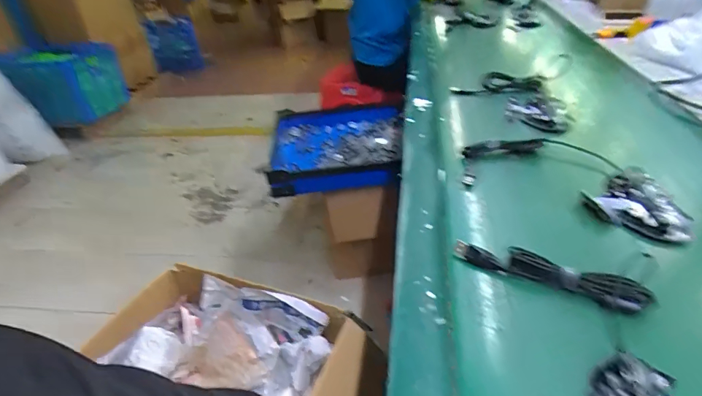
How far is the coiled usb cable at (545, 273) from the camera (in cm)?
38.7
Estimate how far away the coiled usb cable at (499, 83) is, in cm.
76.9
